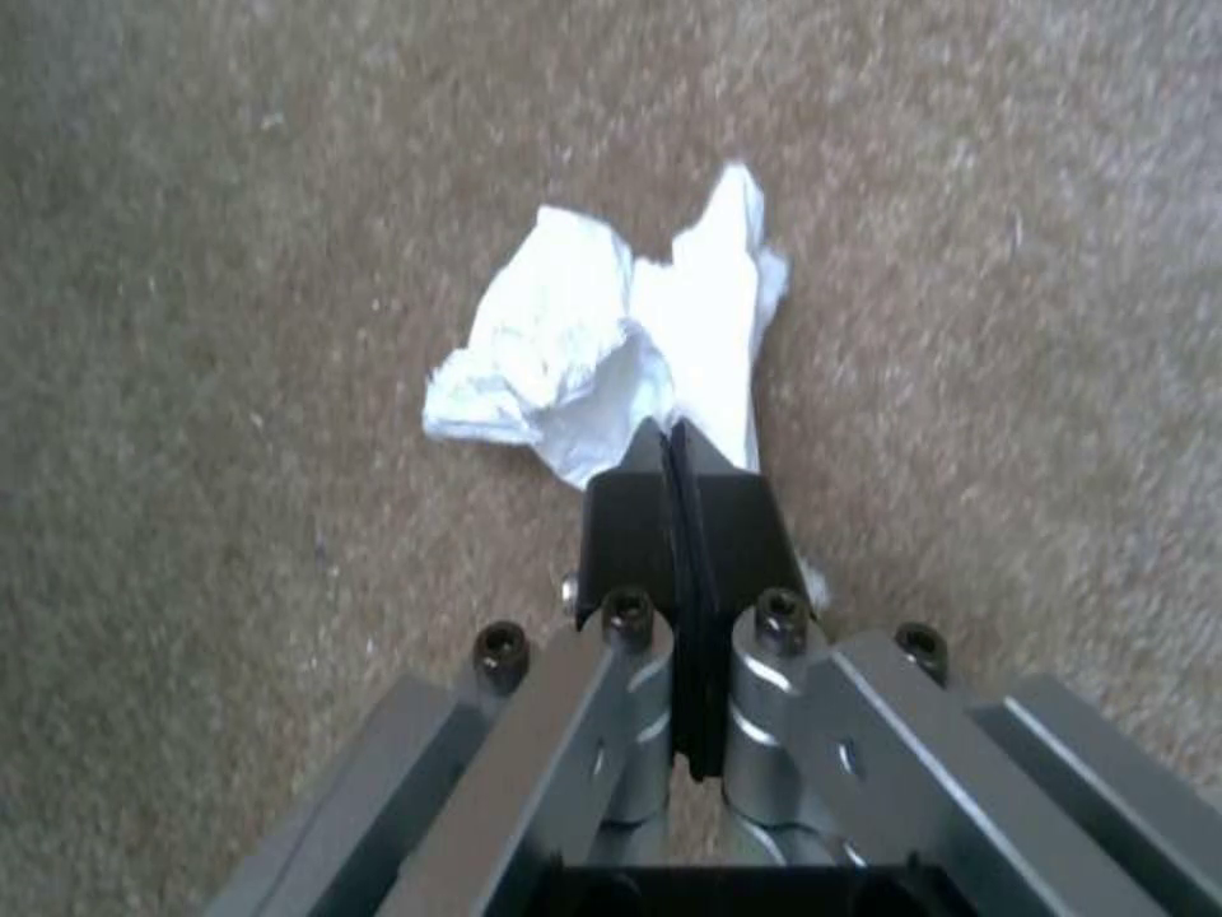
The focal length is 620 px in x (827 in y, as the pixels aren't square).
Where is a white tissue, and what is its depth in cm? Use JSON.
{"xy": [592, 341], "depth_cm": 14.1}
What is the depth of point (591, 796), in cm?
7.8
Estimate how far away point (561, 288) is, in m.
0.149
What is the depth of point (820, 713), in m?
0.082
